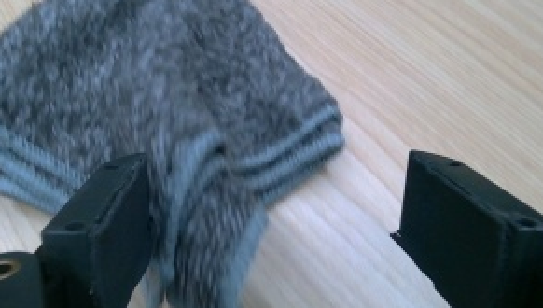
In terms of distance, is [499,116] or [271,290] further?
[499,116]

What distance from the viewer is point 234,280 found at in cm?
9.9

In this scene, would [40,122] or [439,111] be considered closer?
[40,122]

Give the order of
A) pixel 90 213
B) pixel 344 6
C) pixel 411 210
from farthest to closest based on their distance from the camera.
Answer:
pixel 344 6 → pixel 411 210 → pixel 90 213

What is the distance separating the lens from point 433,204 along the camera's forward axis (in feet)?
0.291

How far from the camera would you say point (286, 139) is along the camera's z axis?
17.2cm

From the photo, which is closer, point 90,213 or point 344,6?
point 90,213

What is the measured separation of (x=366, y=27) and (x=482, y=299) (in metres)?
0.183

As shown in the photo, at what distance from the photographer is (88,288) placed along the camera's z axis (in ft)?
0.213

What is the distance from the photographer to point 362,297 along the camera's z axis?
15.6cm

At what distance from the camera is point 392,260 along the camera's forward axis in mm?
165

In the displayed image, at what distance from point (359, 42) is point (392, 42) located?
19 millimetres

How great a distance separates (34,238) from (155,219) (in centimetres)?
7.6

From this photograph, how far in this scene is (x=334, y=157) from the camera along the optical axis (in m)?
0.184

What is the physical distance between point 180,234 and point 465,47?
0.202 meters

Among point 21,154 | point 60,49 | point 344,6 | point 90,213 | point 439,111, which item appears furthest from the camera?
point 344,6

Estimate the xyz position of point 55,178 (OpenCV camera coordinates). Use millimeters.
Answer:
(-76, 9, 138)

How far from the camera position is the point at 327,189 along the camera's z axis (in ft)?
0.578

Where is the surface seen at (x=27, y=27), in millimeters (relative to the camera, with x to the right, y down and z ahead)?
(-99, -52, 156)

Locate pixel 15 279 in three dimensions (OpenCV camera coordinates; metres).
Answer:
(-0.039, 0.019, 0.059)

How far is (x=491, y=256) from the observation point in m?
0.073

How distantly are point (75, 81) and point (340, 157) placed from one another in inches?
4.60

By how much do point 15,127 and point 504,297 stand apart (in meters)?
0.150
